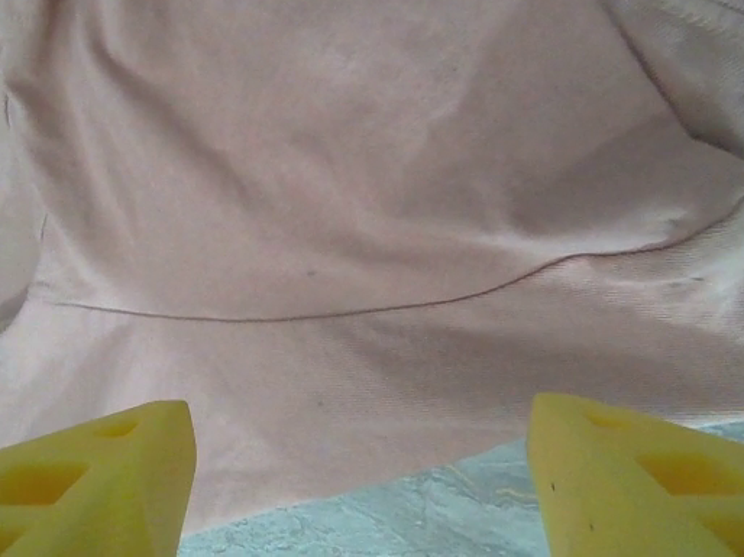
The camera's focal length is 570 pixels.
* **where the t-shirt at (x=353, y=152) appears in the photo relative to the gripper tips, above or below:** above
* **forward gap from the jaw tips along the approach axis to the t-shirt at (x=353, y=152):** 0.083 m
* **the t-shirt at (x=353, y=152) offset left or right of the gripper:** 0.001 m left
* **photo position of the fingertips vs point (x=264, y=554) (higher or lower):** higher
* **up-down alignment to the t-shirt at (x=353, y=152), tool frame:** 0.018 m up
